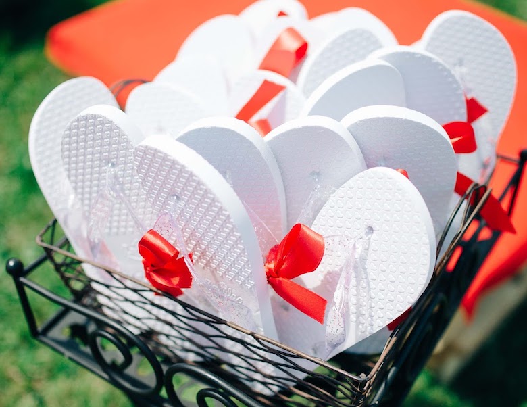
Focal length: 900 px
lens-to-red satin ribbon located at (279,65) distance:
30.6 inches
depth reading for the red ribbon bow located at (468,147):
27.8 inches
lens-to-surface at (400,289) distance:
24.6 inches
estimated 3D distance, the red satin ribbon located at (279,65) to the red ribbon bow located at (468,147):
7.1 inches
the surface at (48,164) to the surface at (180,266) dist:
6.2 inches
